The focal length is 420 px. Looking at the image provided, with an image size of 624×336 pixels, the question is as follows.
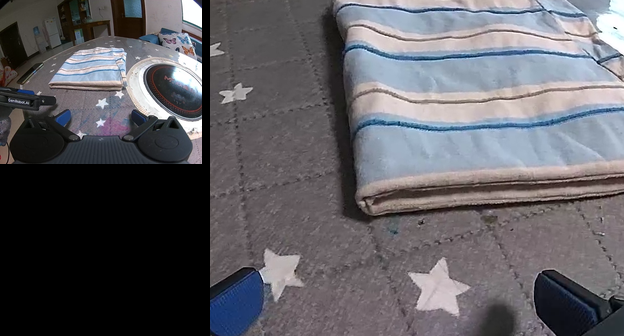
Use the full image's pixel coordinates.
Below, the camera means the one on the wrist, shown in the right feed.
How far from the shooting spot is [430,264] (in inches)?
7.08

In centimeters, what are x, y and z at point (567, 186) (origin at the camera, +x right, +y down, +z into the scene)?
(7.7, 0.9, 20.8)

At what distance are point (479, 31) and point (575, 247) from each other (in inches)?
6.23

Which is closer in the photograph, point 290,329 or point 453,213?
point 290,329

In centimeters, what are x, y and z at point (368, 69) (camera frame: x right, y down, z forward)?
(-2.6, -5.4, 22.6)

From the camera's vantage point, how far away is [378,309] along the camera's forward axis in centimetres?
16.2

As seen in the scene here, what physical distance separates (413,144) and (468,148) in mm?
27

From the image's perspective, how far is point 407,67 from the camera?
0.797 feet

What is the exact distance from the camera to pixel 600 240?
0.662 feet

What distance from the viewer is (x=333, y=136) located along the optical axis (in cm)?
22.8

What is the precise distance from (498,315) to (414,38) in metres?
0.181

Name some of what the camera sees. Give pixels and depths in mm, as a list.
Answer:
- folded striped cloth (488, 90): 239 mm

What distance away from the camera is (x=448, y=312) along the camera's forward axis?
0.165 meters

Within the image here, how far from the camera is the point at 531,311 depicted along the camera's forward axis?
170 millimetres

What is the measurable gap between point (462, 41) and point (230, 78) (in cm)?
15.5

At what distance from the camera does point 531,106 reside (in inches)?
9.08

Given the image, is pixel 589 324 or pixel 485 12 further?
pixel 485 12
